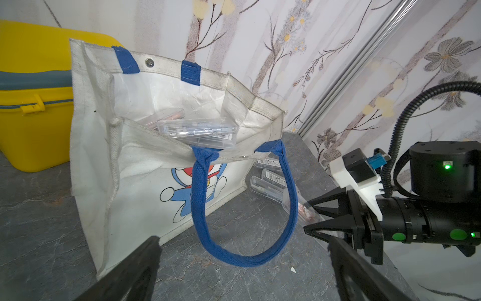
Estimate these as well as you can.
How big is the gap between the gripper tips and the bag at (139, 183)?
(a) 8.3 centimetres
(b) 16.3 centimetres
b
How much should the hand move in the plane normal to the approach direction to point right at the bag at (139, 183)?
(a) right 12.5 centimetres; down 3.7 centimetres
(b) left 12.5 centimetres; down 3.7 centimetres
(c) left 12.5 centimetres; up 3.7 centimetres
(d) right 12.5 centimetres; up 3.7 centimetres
b
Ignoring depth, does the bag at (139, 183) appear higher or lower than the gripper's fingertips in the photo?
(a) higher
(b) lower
a
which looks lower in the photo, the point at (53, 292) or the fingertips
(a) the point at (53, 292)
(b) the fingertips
a
